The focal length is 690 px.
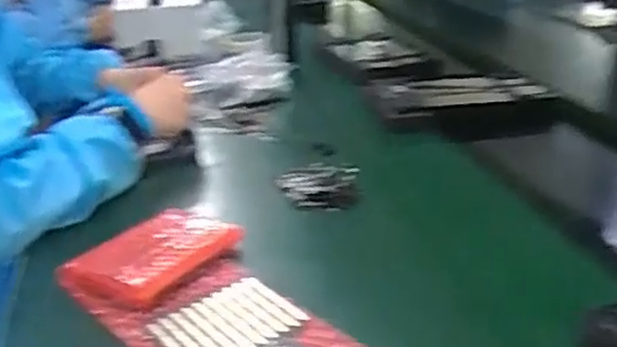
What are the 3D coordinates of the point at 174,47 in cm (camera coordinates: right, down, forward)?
(-23.9, -22.6, 123.7)

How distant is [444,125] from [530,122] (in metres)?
0.117

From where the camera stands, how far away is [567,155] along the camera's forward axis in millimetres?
857

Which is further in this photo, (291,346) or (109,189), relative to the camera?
(109,189)

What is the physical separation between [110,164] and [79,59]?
0.351 meters

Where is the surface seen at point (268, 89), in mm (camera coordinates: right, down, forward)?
(-59, -123, 1012)

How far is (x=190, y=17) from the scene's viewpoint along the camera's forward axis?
1240 millimetres

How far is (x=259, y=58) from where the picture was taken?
3.382 ft

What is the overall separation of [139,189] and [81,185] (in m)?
0.134

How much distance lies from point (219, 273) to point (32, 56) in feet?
1.969

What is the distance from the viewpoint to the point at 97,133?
0.717m

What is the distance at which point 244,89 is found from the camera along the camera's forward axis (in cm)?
100.9

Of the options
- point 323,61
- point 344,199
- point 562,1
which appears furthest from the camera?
point 562,1

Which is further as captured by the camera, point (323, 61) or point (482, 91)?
point (323, 61)

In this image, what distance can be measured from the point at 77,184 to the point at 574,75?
1.010 meters

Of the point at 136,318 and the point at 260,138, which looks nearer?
the point at 136,318

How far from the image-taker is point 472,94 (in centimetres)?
96.9

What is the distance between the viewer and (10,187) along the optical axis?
63.4 cm

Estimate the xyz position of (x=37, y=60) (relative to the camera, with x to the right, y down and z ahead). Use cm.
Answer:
(-39.4, -16.5, 100.9)

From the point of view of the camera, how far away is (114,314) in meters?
0.541

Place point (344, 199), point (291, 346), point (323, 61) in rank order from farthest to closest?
1. point (323, 61)
2. point (344, 199)
3. point (291, 346)

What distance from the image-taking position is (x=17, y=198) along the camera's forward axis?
0.636 meters

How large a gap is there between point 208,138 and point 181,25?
16.55 inches
